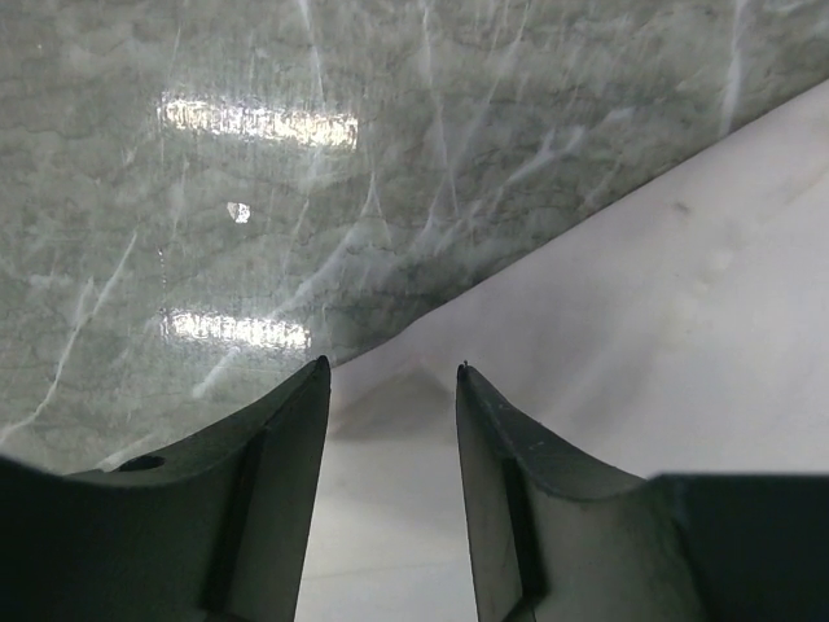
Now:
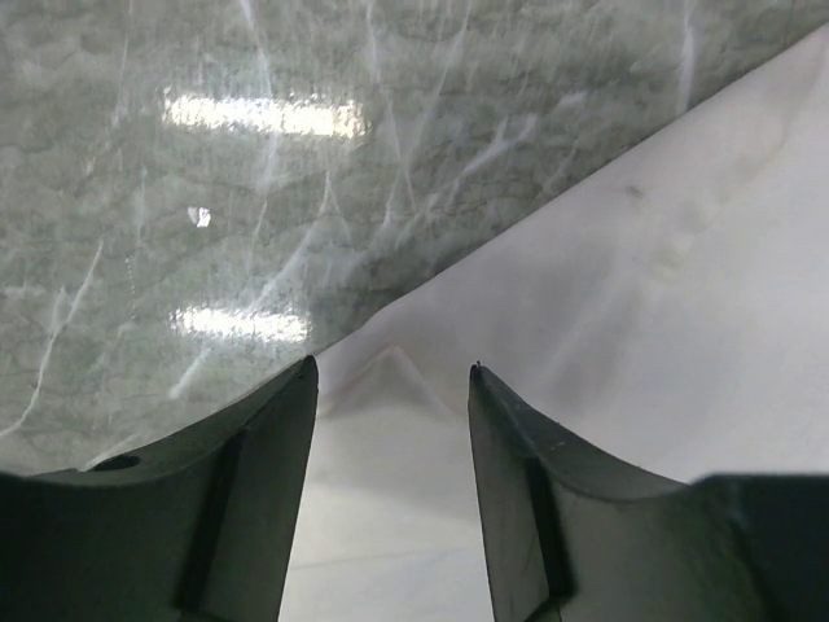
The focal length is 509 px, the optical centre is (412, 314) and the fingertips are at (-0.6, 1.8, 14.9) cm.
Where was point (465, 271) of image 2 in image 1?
[506, 281]
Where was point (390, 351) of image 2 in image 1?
[421, 361]
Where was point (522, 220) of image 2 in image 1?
[567, 232]
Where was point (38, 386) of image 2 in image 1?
[55, 380]
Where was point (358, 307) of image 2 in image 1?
[393, 312]
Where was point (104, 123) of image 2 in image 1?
[148, 113]
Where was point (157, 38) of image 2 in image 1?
[210, 30]
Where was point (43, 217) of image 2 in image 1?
[77, 205]
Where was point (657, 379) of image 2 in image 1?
[684, 399]
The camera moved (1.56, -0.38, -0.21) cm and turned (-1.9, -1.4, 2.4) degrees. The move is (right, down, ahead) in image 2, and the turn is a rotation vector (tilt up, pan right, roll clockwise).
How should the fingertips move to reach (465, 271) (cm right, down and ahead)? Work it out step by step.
In image 1: (506, 281)
Lens distortion: small
Corrected for the turn = (506, 281) rotated by (1.9, 1.4, -2.4) degrees = (517, 260)
Disparity in x = 517 - 465 = 52 px
Pixels from centre = 517 - 412 = 105 px
Depth = (focal length * move right - pixels from centre * move ahead) / disparity = (509 * 1.56 - 105 * (-0.21)) / 52 = (794.04 - (-22.05)) / 52 = 816.09 / 52 = 15.7 cm
Right of the camera = (x - centre x) * depth / focal length = (465 - 412) * 15.7 / 509 = 1.6 cm
Down from the camera = (y - centre y) * depth / focal length = (271 - 314) * 15.7 / 509 = -1.3 cm
From the fingertips = (right, down, depth) - fingertips = (1.6, -1.3, 15.7) - (-0.6, 1.8, 14.9) = (2.2, -3.1, 0.8) cm
Would closing now pinch that exact spot? no
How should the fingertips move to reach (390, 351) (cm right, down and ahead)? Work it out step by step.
In image 1: (421, 361)
Lens distortion: small
Corrected for the turn = (421, 361) rotated by (1.9, 1.4, -2.4) degrees = (435, 343)
Disparity in x = 435 - 390 = 45 px
Pixels from centre = 435 - 412 = 23 px
Depth = (focal length * move right - pixels from centre * move ahead) / disparity = (509 * 1.56 - 23 * (-0.21)) / 45 = (794.04 - (-4.83)) / 45 = 798.87 / 45 = 17.8 cm
Right of the camera = (x - centre x) * depth / focal length = (390 - 412) * 17.8 / 509 = -0.8 cm
Down from the camera = (y - centre y) * depth / focal length = (351 - 314) * 17.8 / 509 = 1.3 cm
From the fingertips = (right, down, depth) - fingertips = (-0.8, 1.3, 17.8) - (-0.6, 1.8, 14.9) = (-0.2, -0.5, 2.9) cm
Would closing now pinch that exact spot? no
